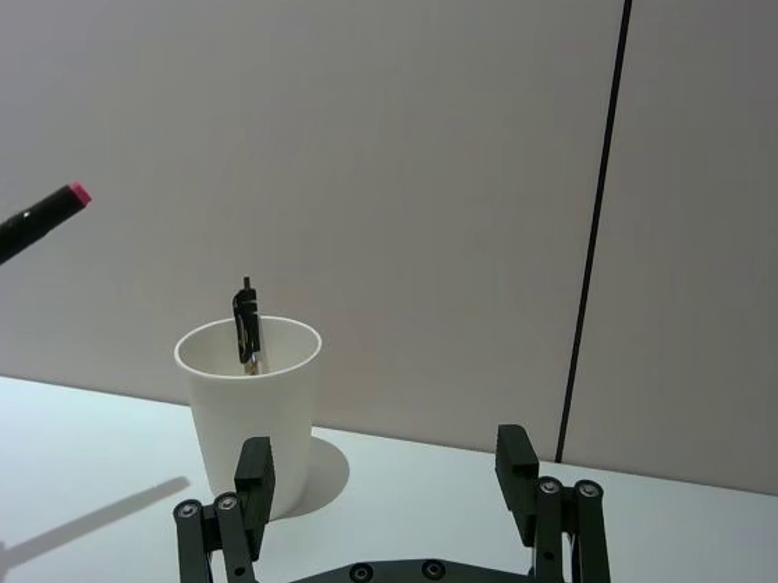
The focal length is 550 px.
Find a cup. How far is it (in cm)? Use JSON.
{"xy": [238, 406], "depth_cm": 30.8}
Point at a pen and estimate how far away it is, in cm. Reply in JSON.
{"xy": [24, 228], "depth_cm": 26.6}
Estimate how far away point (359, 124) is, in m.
0.360
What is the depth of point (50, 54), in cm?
39.9
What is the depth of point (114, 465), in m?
0.403
